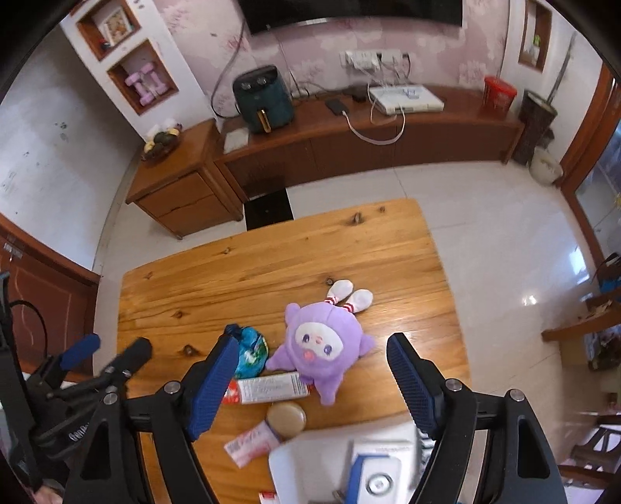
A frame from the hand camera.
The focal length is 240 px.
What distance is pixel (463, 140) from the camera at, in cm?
96.1
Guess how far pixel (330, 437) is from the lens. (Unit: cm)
20.6
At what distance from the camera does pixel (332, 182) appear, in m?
1.221
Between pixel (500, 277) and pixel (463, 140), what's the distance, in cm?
74.3
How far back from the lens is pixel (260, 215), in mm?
1210
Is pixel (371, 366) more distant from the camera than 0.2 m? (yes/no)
yes
